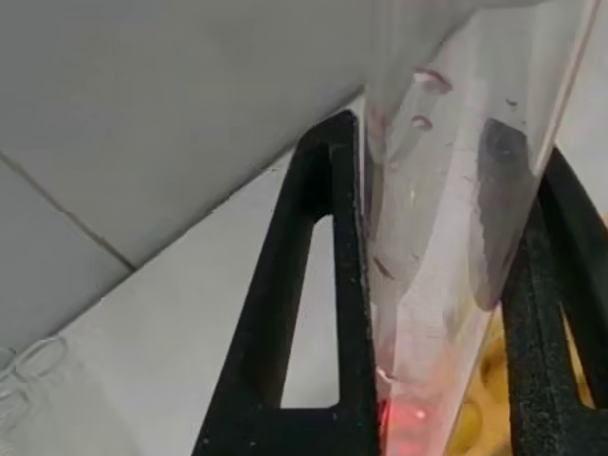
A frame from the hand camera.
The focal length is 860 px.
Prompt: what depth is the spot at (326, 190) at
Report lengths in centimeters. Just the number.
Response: 11.9

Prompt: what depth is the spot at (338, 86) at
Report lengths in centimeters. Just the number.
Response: 46.9

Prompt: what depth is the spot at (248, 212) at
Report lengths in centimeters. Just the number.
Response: 47.1

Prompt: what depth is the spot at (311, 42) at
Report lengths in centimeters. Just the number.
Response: 43.4

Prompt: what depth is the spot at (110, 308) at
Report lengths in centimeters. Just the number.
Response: 47.2

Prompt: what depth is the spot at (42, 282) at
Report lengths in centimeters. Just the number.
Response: 44.4

